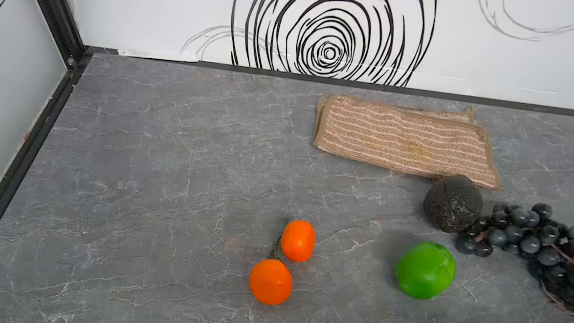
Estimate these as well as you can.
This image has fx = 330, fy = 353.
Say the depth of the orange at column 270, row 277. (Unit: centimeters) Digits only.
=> 32.1
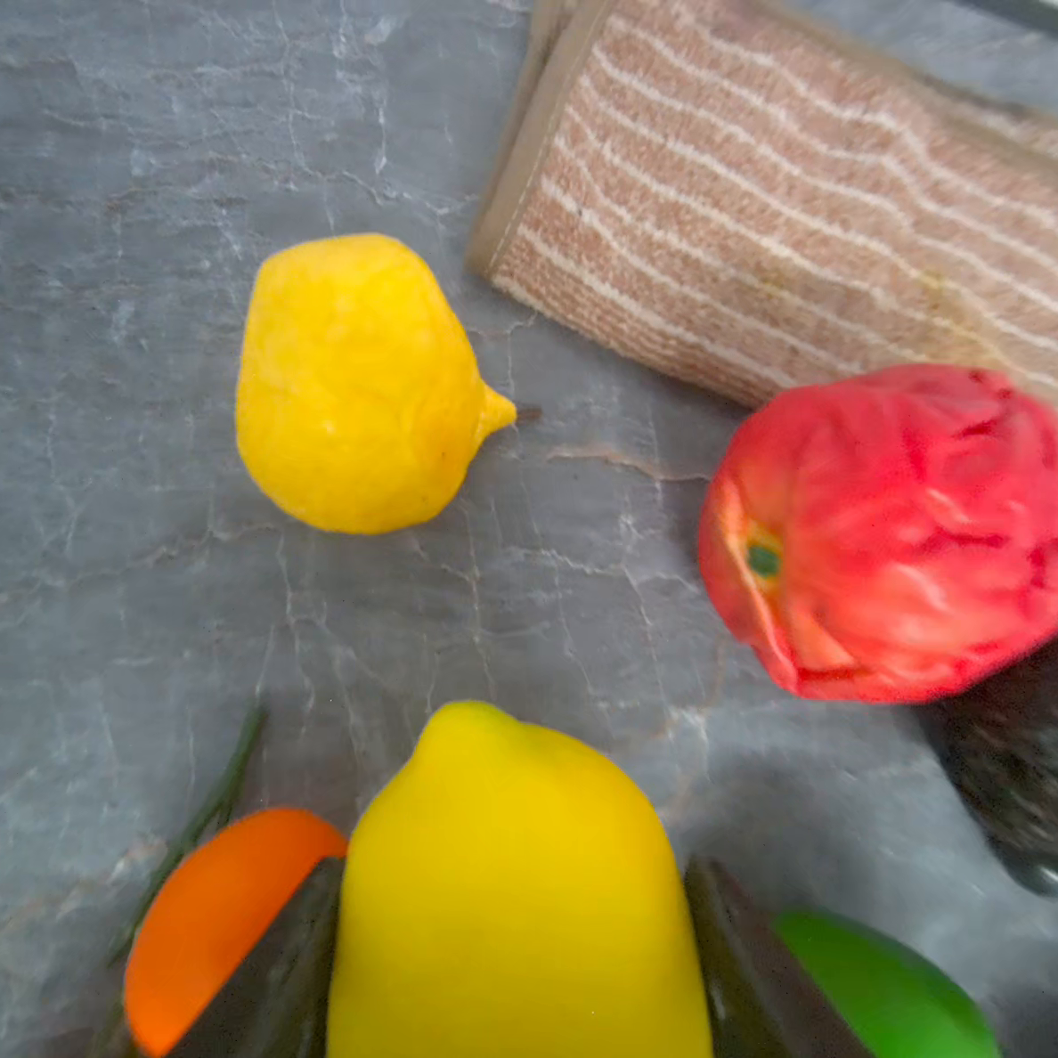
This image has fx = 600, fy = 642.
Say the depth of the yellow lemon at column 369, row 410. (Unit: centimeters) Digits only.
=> 10.6
